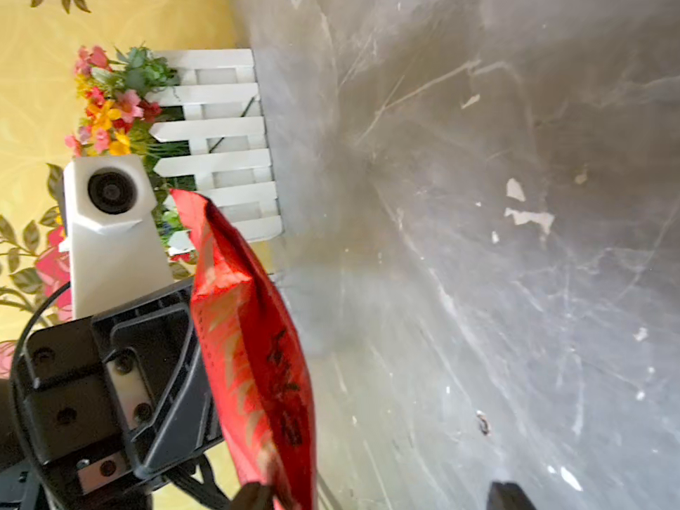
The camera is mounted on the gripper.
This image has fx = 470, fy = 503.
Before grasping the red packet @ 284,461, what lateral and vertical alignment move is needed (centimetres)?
left 1.9; up 0.4

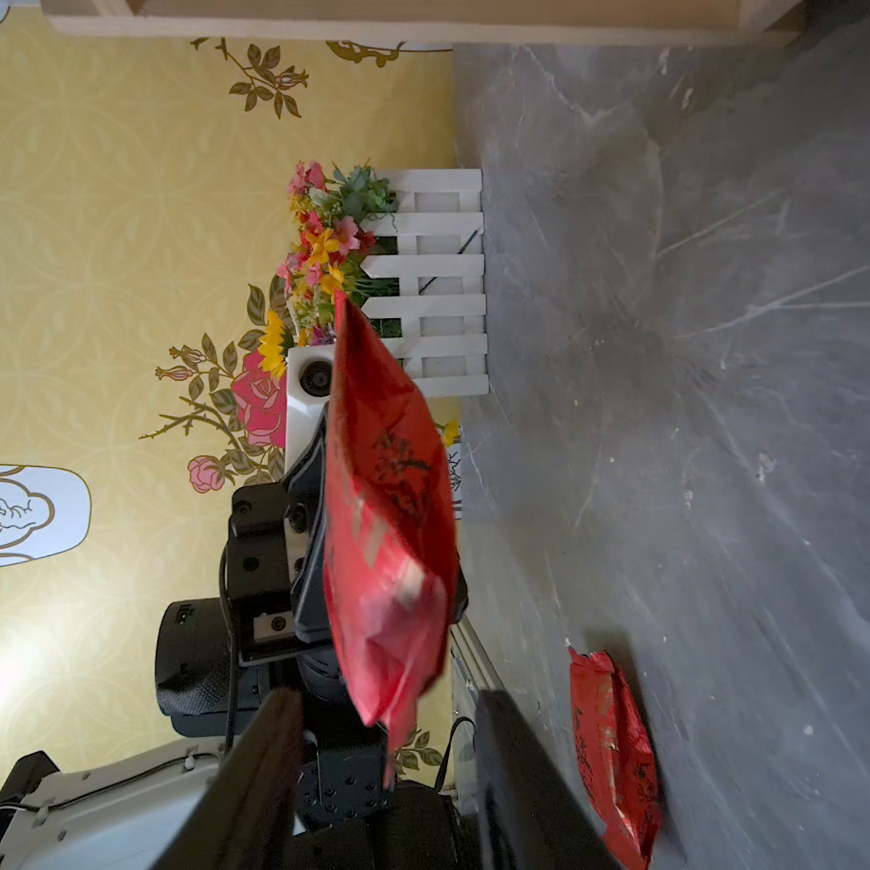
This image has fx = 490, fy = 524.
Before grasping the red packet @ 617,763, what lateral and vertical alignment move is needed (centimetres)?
right 12.6; down 17.4

